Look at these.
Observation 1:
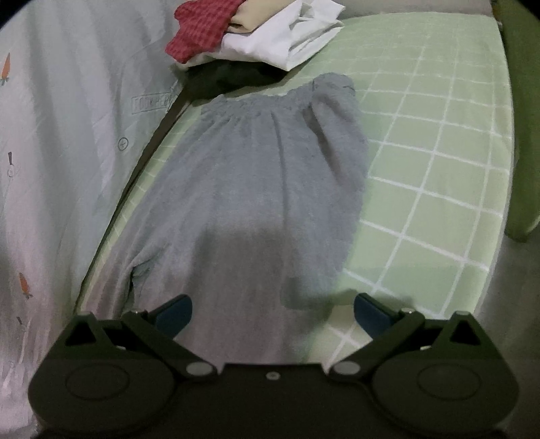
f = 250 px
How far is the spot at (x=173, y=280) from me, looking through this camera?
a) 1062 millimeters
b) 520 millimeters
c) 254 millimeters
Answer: c
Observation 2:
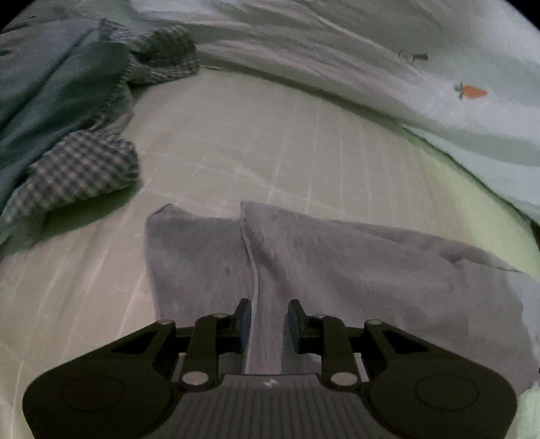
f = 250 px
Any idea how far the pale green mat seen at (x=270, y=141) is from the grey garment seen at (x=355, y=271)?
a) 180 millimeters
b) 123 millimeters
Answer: a
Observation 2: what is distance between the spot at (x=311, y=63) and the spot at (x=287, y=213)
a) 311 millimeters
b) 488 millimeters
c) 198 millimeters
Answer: a
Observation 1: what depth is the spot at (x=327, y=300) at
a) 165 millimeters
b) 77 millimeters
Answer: a
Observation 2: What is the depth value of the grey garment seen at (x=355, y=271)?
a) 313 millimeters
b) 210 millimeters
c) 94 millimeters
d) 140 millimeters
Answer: b
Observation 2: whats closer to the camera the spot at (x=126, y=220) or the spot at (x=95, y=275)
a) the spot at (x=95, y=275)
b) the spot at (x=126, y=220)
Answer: a
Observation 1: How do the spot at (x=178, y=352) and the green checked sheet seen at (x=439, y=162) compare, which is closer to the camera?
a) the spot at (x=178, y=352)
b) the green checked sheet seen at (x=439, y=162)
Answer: a
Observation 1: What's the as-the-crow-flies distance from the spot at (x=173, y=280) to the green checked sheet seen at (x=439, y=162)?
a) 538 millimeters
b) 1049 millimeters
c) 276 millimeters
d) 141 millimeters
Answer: c
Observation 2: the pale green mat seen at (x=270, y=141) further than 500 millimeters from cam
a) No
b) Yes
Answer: a
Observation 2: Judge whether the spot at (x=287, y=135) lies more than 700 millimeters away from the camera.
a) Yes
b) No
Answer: b
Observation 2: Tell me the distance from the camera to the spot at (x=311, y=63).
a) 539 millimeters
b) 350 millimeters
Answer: b
